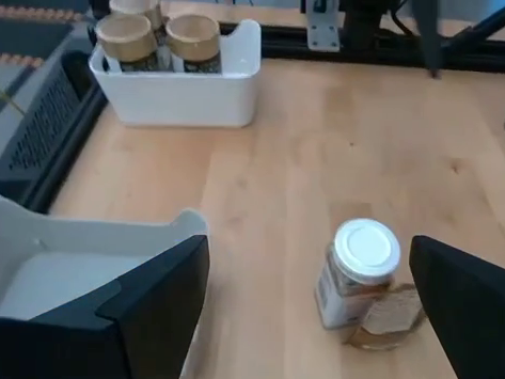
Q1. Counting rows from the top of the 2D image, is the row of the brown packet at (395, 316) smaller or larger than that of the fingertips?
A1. larger

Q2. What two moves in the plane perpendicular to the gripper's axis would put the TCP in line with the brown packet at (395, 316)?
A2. right by 7.1 cm / down by 10.5 cm

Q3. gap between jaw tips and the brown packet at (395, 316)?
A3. roughly 16.1 cm

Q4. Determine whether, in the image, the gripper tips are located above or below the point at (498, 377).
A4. above

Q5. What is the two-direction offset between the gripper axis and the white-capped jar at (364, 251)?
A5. right by 4.7 cm / down by 5.8 cm

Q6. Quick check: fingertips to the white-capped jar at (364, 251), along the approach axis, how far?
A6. roughly 10.7 cm

